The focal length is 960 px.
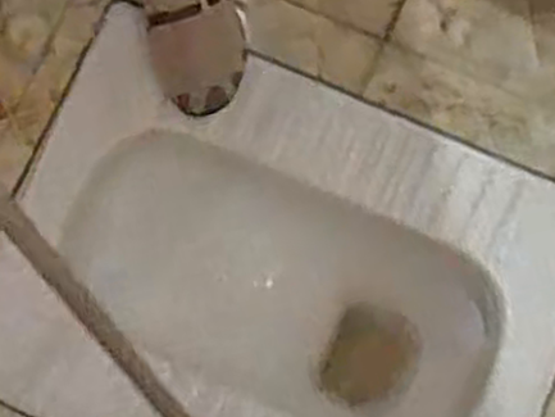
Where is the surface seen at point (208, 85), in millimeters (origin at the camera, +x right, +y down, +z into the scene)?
(-69, -119, 945)

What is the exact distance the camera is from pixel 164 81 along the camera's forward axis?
37.15 inches

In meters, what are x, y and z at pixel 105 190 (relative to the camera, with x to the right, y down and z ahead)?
(-0.167, -0.018, 0.925)

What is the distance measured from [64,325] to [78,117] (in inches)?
8.44

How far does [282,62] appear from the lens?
0.992m

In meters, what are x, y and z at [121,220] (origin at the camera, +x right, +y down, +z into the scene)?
(-0.151, 0.011, 0.921)

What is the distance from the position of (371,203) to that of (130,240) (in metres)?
0.237

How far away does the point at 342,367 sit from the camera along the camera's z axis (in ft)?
3.532

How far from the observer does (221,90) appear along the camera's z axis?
3.113 ft

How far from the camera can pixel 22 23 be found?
3.197 feet

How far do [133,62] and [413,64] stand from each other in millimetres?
278

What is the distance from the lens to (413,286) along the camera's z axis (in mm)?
1058

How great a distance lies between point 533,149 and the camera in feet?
3.241

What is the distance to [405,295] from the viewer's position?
1.061 m

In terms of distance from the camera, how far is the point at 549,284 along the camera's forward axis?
3.128 feet

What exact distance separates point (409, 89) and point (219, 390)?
1.158ft
